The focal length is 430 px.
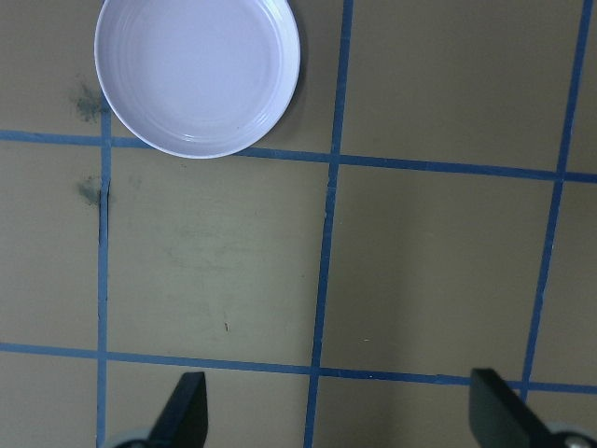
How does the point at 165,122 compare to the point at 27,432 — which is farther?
the point at 27,432

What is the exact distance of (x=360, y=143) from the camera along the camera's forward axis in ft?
1.48

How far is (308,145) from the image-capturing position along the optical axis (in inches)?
17.78

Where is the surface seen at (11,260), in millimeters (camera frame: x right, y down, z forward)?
(-319, 43, 469)

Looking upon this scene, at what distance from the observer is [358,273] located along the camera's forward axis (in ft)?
1.54

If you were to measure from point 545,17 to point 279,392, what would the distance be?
48.8 cm

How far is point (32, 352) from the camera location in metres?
0.48

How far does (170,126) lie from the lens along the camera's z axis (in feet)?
1.45

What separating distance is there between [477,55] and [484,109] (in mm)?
55

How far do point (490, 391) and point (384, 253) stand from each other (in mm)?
341

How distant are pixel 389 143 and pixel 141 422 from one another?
420mm

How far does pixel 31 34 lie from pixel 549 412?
0.70 metres

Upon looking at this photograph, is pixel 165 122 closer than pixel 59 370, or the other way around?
pixel 165 122

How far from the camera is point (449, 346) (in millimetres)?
483

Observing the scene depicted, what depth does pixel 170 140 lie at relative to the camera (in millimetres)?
435

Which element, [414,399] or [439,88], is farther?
[414,399]

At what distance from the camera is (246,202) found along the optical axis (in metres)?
0.46

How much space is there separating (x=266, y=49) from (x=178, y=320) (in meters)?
0.30

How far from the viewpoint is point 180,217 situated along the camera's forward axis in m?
0.46

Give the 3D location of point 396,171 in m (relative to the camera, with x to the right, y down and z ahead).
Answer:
(0.098, -0.053, 0.455)

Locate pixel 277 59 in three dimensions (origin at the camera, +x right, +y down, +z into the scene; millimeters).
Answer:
(-26, -163, 433)
